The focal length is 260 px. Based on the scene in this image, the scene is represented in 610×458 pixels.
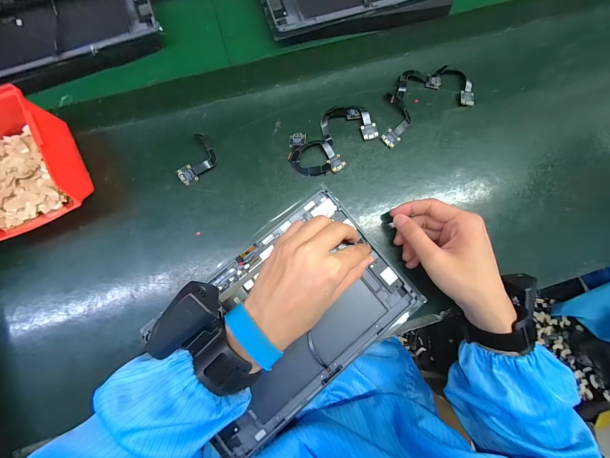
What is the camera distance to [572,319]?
550 millimetres

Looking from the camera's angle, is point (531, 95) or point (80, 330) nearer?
point (80, 330)

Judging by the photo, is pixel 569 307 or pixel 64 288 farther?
pixel 569 307

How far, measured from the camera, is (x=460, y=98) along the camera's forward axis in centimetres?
34.9

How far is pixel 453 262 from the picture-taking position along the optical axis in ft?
0.841

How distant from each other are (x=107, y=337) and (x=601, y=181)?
2.145 ft

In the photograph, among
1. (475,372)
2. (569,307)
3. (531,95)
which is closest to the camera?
(475,372)

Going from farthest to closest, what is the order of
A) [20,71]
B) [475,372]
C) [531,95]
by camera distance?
[531,95] → [20,71] → [475,372]

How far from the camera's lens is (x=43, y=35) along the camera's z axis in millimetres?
331

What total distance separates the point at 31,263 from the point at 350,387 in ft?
1.408

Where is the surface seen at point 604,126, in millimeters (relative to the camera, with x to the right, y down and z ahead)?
(418, -143, 361)

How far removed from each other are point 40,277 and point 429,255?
0.437m

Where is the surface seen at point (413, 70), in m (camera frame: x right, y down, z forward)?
(0.147, -0.214, 0.350)

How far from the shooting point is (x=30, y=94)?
0.321 metres

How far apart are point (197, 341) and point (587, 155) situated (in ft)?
1.713

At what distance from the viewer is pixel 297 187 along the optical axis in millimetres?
329

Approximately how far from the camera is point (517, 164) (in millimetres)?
340

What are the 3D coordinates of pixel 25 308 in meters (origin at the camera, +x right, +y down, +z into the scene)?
(-0.318, 0.090, 0.294)

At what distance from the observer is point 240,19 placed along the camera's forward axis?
1.187 feet

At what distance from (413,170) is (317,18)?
0.234 metres

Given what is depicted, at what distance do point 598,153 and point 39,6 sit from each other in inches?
29.79

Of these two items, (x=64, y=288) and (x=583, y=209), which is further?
(x=583, y=209)

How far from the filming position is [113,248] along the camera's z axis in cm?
31.0
